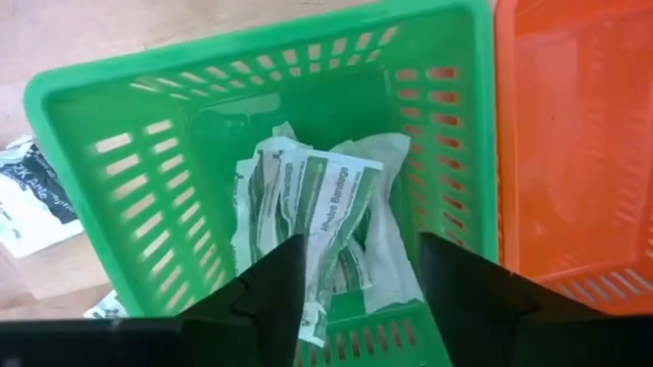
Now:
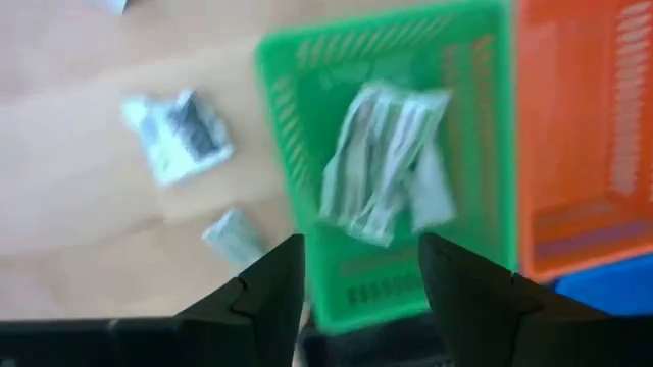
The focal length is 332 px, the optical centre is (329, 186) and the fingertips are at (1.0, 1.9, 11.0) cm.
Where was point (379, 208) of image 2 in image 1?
[307, 299]
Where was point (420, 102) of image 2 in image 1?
[357, 157]
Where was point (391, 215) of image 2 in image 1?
[327, 304]
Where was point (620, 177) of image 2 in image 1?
out of view
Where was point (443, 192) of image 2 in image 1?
[405, 267]
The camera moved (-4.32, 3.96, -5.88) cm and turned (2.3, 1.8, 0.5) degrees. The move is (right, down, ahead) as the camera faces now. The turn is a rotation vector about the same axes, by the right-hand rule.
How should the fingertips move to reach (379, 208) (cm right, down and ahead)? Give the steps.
In image 1: (307, 299)
Lens distortion: small
Without the rotation = (307, 299) rotated by (-2.3, -1.8, -0.5) degrees = (297, 315)
Parallax in y = 315 - 208 = 107 px
Pixels from centre = 315 - 186 = 129 px
Depth = (focal length × move down - pixels from centre × move ahead) / parallax = (332 × 3.96 - 129 × (-5.88)) / 107 = (1314.72 - (-758.52)) / 107 = 2073.24 / 107 = 19.4 cm
Right of the camera = (x - centre x) × depth / focal length = (379 - 329) × 19.4 / 332 = 2.9 cm
Down from the camera = (y - centre y) × depth / focal length = (208 - 186) × 19.4 / 332 = 1.3 cm
From the fingertips = (right, down, depth) - fingertips = (2.9, 1.3, 19.4) - (1.0, 1.9, 11.0) = (1.9, -0.6, 8.4) cm
Between the fingers? no
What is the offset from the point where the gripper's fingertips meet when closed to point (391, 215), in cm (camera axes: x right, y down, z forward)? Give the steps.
In image 1: (327, 304)
Lens distortion: small
Without the rotation = (327, 304) rotated by (-2.3, -1.8, -0.5) degrees = (318, 319)
Parallax in y = 319 - 215 = 104 px
Pixels from centre = 319 - 186 = 133 px
Depth = (focal length × move down - pixels from centre × move ahead) / parallax = (332 × 3.96 - 133 × (-5.88)) / 104 = (1314.72 - (-782.04)) / 104 = 2096.76 / 104 = 20.2 cm
Right of the camera = (x - centre x) × depth / focal length = (391 - 329) × 20.2 / 332 = 3.8 cm
Down from the camera = (y - centre y) × depth / focal length = (215 - 186) × 20.2 / 332 = 1.8 cm
From the fingertips = (right, down, depth) - fingertips = (3.8, 1.8, 20.2) - (1.0, 1.9, 11.0) = (2.8, -0.1, 9.2) cm
Between the fingers? no
